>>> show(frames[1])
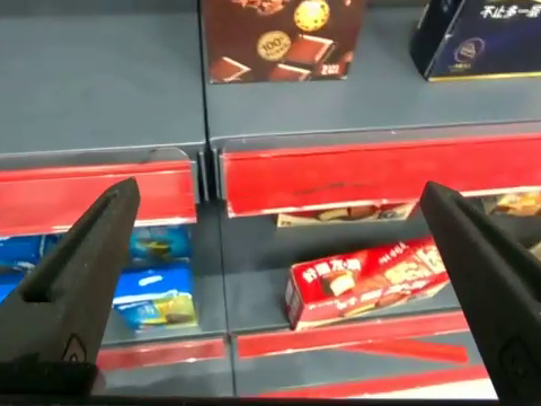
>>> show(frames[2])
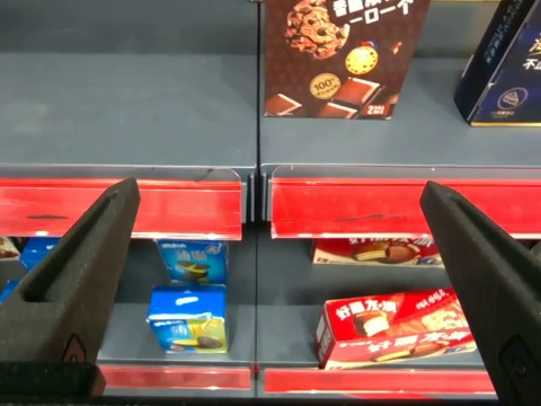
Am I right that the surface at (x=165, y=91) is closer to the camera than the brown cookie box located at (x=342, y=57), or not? No.
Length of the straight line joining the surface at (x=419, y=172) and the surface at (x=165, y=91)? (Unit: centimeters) About 19.7 centimeters.
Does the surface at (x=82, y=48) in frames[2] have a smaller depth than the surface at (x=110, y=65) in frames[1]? No.
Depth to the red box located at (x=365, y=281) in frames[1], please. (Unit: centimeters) About 51.6 centimeters.
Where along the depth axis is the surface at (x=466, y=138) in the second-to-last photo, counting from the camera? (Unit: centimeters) About 23.6 centimeters.
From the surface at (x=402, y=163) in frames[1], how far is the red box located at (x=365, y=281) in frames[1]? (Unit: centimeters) About 31.3 centimeters.
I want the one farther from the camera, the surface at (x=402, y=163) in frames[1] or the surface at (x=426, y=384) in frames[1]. The surface at (x=426, y=384) in frames[1].
